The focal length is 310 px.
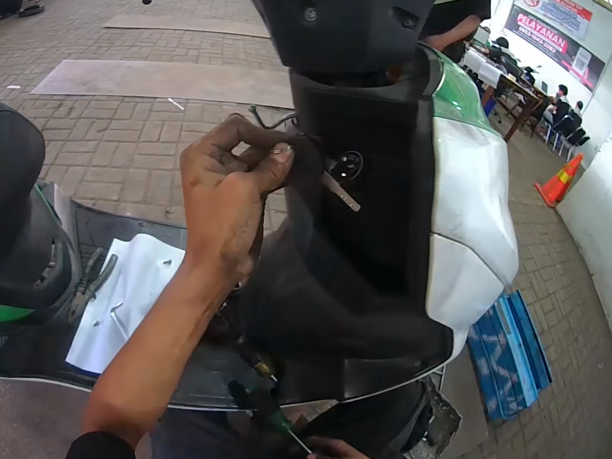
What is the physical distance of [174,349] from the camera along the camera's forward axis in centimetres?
23.5

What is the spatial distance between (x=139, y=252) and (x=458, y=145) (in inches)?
23.39

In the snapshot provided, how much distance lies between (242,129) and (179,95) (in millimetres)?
1875

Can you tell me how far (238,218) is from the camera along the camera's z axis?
7.88 inches

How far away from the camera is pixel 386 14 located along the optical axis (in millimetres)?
181

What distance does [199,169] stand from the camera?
21.1cm

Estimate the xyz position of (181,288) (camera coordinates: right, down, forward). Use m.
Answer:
(-0.091, 0.046, 0.215)

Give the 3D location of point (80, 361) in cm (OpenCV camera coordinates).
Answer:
(-37.6, 24.7, 39.5)

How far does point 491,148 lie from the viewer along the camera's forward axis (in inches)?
7.31

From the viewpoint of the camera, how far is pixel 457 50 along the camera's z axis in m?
1.302

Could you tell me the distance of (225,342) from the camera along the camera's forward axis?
57.2 cm

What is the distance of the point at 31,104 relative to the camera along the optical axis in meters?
1.248

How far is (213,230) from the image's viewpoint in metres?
0.202

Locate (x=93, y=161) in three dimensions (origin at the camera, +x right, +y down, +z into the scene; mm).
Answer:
(-1006, -312, 1192)
